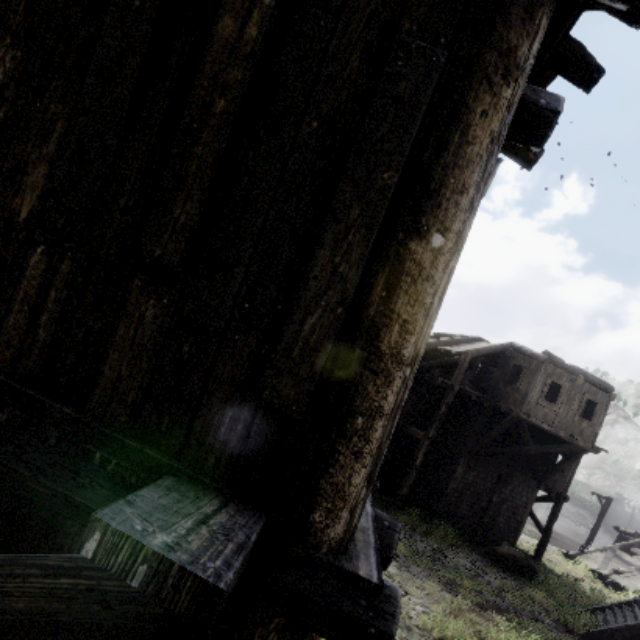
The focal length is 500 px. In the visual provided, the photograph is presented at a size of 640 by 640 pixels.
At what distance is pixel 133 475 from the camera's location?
6.51ft

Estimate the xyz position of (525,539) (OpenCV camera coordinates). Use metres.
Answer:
(14.13, 15.25, 33.24)

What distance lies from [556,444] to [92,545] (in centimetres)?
2834

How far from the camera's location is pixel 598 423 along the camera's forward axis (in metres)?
24.1

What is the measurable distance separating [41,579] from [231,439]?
1.05m

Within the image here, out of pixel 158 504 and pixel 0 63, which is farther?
pixel 0 63

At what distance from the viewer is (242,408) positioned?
2.10 metres

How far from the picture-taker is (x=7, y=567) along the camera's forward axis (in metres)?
2.05

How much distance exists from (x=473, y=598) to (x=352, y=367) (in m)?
16.1

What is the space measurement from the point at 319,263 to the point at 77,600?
176cm

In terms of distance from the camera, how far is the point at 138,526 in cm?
145

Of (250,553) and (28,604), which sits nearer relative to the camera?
(250,553)

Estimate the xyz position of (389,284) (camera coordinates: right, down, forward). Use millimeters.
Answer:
(281, -127, 2107)

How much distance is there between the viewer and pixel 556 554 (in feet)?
101

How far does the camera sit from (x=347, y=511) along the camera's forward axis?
200cm

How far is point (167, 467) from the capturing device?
2.03 meters

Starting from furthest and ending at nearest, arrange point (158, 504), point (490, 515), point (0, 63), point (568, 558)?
point (568, 558) > point (490, 515) > point (0, 63) > point (158, 504)

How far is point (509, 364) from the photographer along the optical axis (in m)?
24.7

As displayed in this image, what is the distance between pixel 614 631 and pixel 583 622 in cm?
100

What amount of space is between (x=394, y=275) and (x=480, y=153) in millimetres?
613

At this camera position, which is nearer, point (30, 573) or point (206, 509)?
point (206, 509)

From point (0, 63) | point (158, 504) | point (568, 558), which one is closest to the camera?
point (158, 504)

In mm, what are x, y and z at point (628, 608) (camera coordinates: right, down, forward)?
(11775, 11065, 18222)
